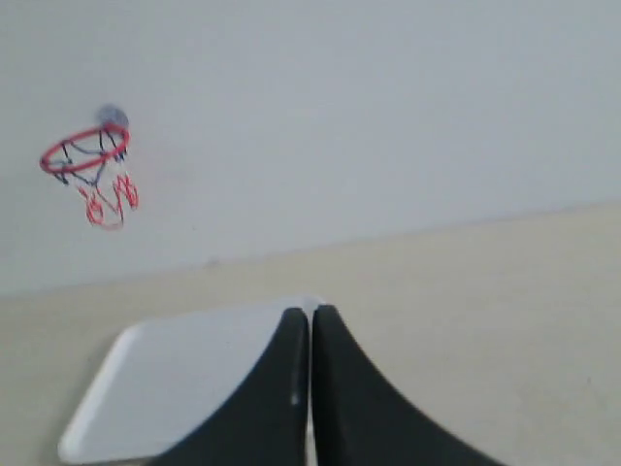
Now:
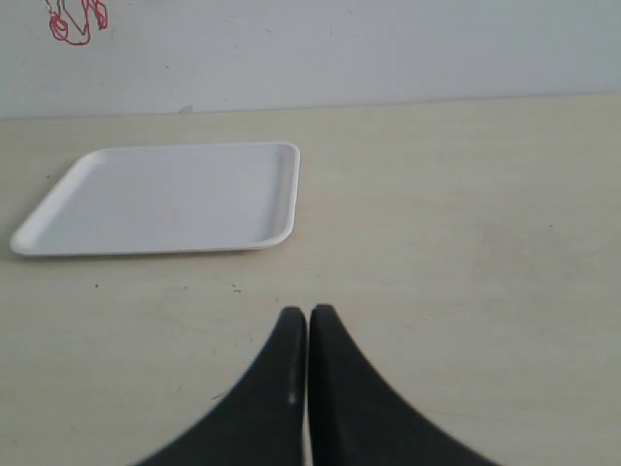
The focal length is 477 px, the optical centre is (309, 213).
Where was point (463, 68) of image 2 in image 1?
[471, 203]
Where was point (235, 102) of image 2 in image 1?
[259, 255]
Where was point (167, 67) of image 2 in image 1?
[194, 232]
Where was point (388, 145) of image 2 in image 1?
[411, 290]
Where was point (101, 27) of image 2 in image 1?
[133, 206]
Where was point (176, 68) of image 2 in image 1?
[202, 232]
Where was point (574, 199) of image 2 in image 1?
[608, 344]
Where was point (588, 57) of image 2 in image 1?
[591, 180]
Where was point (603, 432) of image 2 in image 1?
out of view
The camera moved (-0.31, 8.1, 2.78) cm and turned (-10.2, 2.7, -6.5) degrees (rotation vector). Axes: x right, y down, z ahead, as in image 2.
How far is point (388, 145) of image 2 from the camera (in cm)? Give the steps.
Match in image 1: (411, 290)
Lens distortion: small
Without the rotation = (411, 290) rotated by (10.2, -2.7, 6.5) degrees = (382, 214)
Shift in y = 214 − 145 = 69 px
Pixels from centre = 214 − 213 = 1 px
Depth = (focal length × move down − pixels from centre × move ahead) ÷ shift = (477 × 8.1 − 1 × 2.78) ÷ 69 = (3863.7 − 2.78) ÷ 69 = 3860.92 ÷ 69 = 56.0 cm
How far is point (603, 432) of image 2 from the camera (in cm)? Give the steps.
Match in image 1: out of view, so can't triangulate
Depth by eye ≈ 26.9 cm
